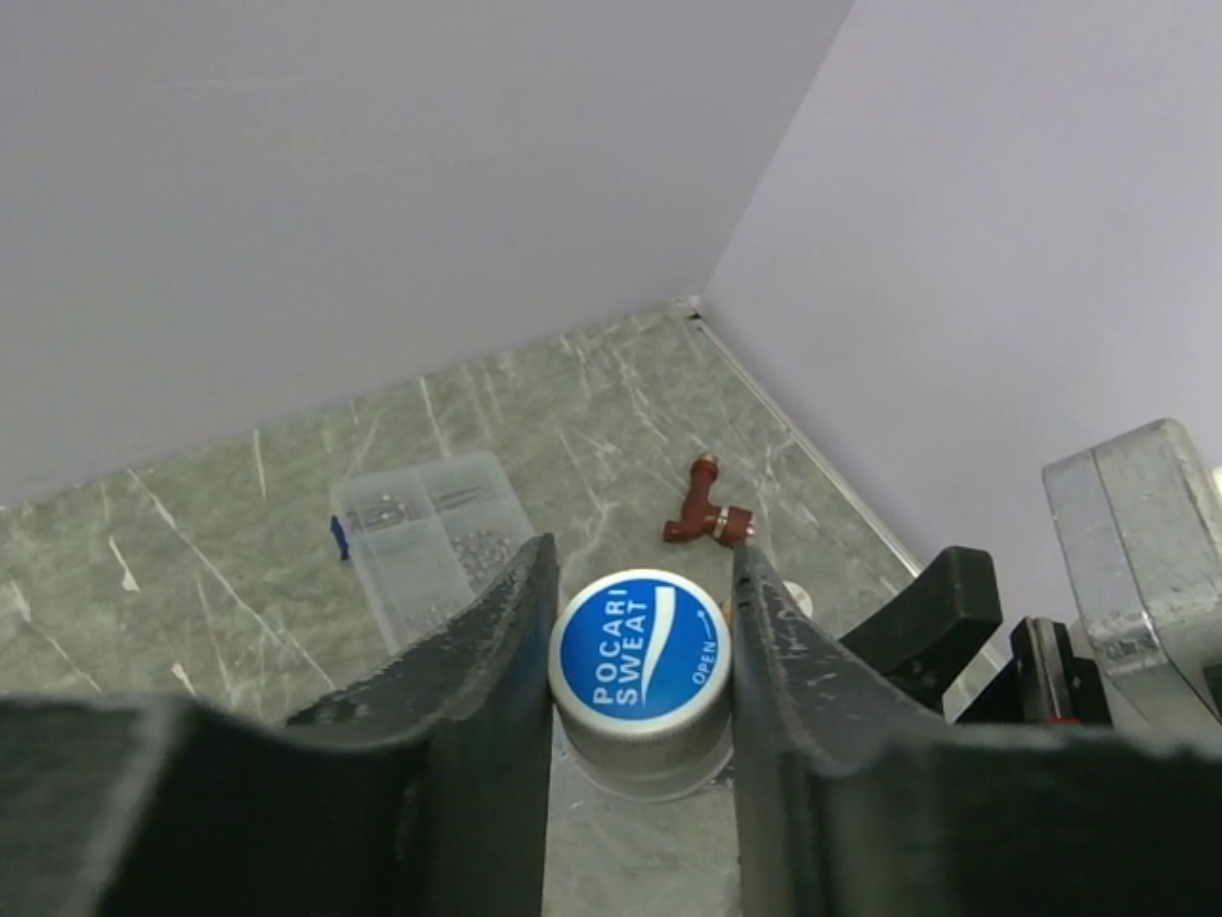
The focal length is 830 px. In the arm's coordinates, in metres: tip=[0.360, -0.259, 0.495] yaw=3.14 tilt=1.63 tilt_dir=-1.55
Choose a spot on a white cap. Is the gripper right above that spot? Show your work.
White cap: at (642, 635)
Going straight down, the gripper lands: below the picture
Gap right in the picture ≈ -0.005 m
Gap up in the picture ≈ -0.022 m (measured parallel to the ground, though from here the point appears above the landing spot)
Picture right, in the arm's axes = (cos(yaw), sin(yaw)) = (cos(3.14), sin(3.14)) = (-1.000, 0.002)
Picture up, in the arm's axes = (-sin(yaw), cos(yaw)) = (-0.002, -1.000)
Move = gap right × picture right + gap up × picture up = -0.005 × (-1.000, 0.002) + (-0.022) × (-0.002, -1.000) = (0.005, 0.022) m
Target = tip + move = (0.360, -0.259) + (0.005, 0.022) = (0.365, -0.237) m
Length of the move = √(0.005² + 0.022²) = 0.023 m
Lined up (within 0.02 m)? 0.023 ≥ 0.02, so no
